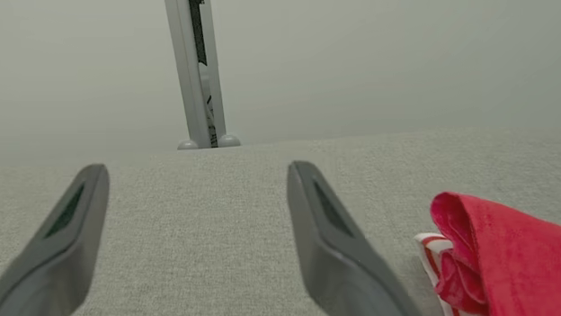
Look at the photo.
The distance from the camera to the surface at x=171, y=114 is 0.739 metres.
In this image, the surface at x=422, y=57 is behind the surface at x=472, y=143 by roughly 0.267 metres.
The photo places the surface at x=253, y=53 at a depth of 0.709 metres.
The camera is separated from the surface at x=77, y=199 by 0.087 metres.
